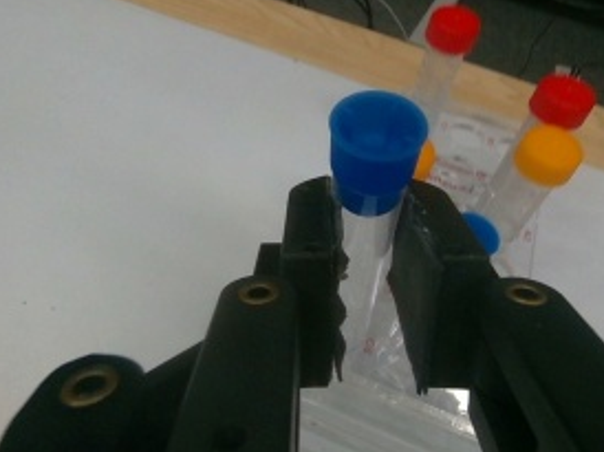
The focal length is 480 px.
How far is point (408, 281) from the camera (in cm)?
8.7
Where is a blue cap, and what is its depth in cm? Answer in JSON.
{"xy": [378, 120], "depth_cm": 6.9}
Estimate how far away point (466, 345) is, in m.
0.077
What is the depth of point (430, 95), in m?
0.224
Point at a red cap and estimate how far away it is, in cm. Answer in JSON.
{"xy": [453, 34], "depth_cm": 19.6}
